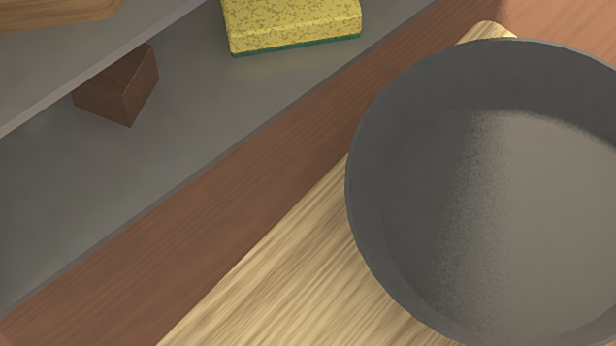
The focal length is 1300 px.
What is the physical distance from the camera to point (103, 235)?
2.938 feet

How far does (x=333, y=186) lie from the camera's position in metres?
0.919

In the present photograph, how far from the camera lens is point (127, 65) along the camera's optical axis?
0.904 m

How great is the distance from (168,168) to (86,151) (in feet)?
0.195

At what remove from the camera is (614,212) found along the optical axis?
0.904m

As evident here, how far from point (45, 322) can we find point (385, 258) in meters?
0.232

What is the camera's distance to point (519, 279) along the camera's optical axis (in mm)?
882

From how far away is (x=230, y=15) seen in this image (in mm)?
940

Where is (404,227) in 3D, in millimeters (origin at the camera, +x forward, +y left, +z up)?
(900, -67, -38)

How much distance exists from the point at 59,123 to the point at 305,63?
7.17 inches

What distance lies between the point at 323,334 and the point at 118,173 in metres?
0.186

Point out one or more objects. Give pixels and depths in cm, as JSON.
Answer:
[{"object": "sponge", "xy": [292, 4], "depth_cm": 94.4}, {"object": "pan", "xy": [524, 202], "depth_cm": 90.8}]

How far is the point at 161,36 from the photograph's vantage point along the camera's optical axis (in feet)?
3.178

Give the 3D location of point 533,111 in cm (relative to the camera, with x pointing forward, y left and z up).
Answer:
(94.1, -16.4, 4.4)

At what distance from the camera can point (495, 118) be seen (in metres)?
0.939
